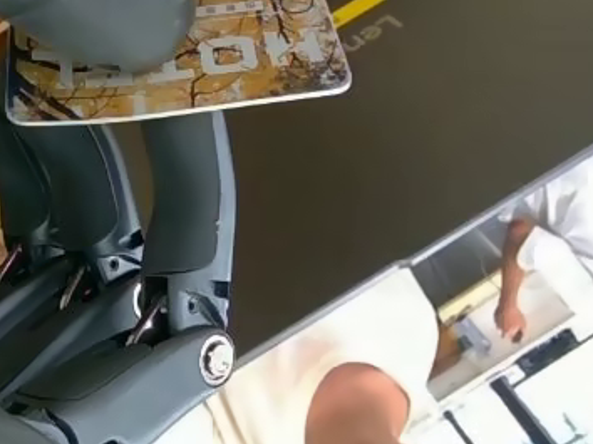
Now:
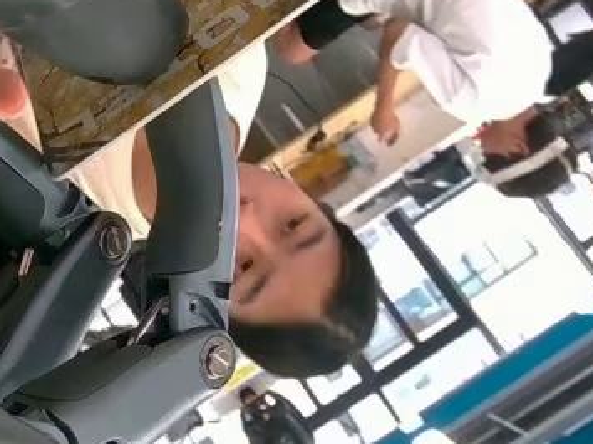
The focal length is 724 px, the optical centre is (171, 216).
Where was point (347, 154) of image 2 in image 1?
[460, 335]
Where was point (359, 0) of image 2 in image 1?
hidden
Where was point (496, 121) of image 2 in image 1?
out of view
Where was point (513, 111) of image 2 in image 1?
out of view
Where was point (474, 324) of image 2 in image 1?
out of view
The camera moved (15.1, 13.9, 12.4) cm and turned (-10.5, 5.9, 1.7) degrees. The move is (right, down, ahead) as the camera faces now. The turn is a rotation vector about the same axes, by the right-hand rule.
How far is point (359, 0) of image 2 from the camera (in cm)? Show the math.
Same point in image 1: hidden, so can't triangulate
Estimated depth ≈ 207.5 cm
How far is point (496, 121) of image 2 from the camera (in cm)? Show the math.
Same point in image 1: out of view, so can't triangulate
Estimated depth ≈ 202.1 cm
